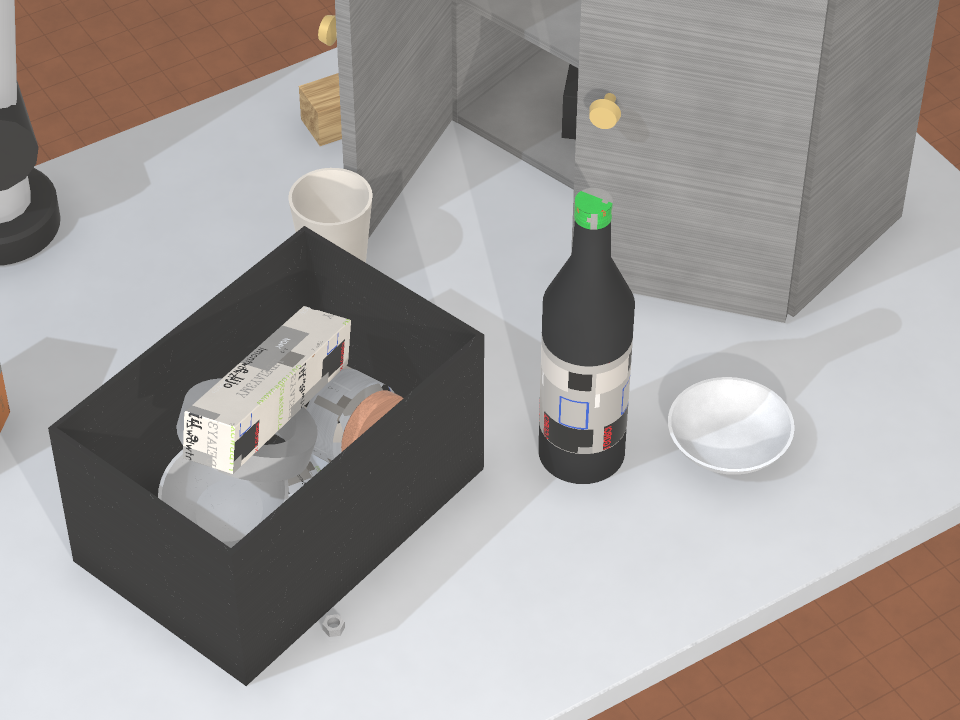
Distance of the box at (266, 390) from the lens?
1.96 meters
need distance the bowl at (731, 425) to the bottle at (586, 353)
0.22 meters
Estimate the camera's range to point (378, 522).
2.06 meters
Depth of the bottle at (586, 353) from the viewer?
2.03 meters
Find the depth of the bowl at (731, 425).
2.20 meters
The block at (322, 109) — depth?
2.42 meters
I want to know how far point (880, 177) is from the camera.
2.29 meters
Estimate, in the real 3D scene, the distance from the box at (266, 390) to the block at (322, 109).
0.53 meters
